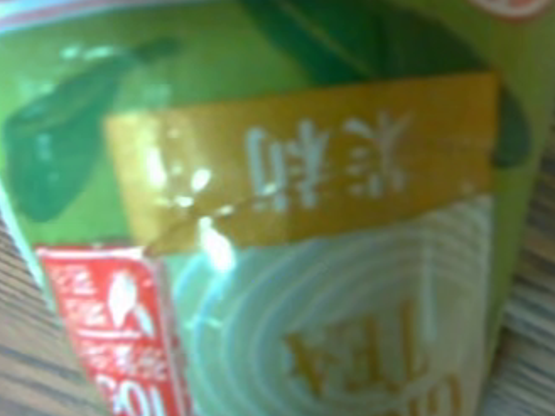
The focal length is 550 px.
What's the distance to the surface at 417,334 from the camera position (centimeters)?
approximately 5.3 cm

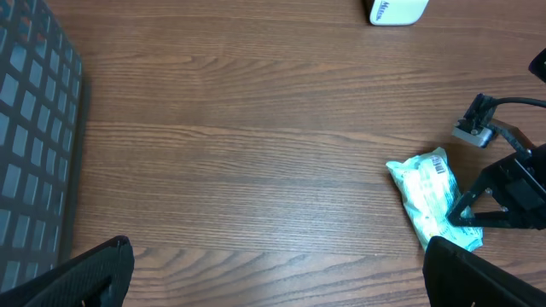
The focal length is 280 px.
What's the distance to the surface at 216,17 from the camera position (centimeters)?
approximately 46.8 cm

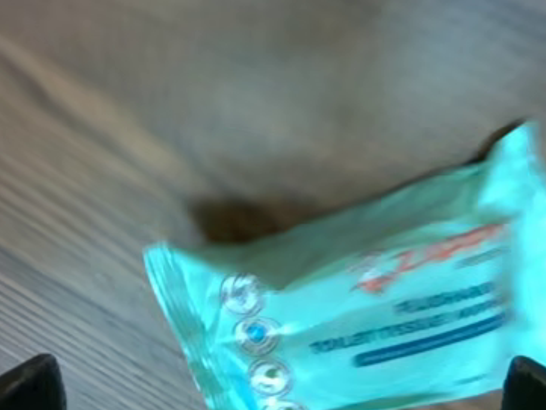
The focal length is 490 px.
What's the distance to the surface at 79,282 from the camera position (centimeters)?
approximately 18.6 cm

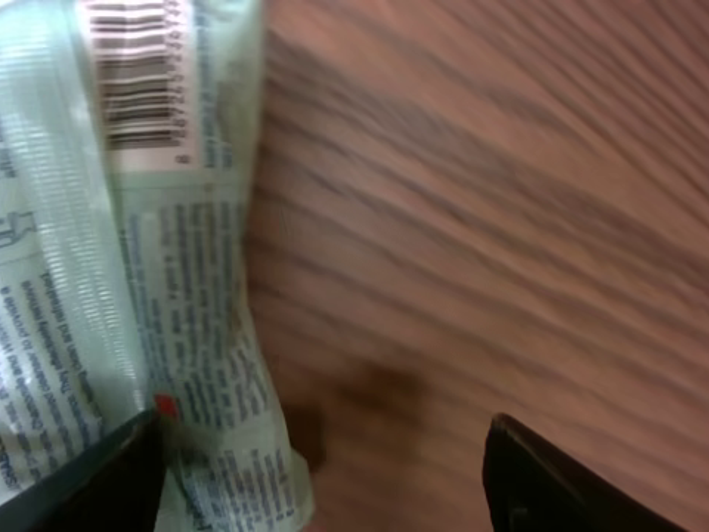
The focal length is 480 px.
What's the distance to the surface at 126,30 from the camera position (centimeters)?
approximately 7.8 cm

